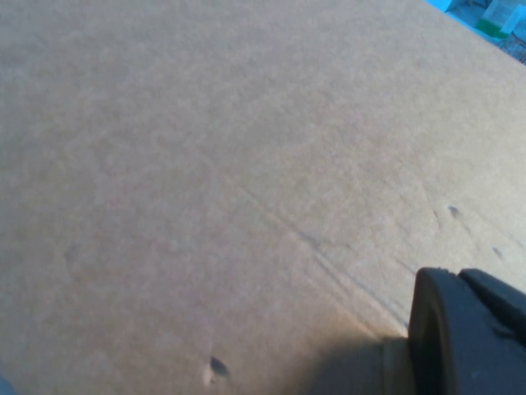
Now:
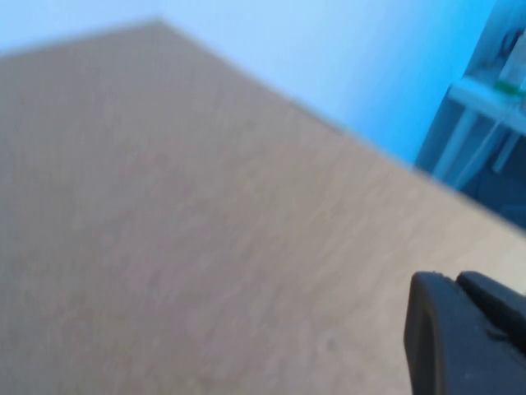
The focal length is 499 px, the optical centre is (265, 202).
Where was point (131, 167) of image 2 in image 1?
out of view
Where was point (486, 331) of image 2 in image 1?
on the gripper
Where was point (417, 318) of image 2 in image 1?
on the gripper
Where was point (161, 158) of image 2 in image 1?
out of view
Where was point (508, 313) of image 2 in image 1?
on the gripper
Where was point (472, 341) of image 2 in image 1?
on the gripper
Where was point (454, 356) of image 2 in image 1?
on the gripper
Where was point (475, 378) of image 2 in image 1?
on the gripper
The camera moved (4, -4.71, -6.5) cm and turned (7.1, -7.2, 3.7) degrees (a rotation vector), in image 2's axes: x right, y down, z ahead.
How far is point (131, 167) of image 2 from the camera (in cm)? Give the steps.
Same point in image 1: out of view, so can't triangulate
Depth by eye ≈ 30.3 cm
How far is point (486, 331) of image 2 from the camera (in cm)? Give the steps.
Same point in image 1: it moves with the camera, so can't triangulate
Depth by eye ≈ 8.8 cm
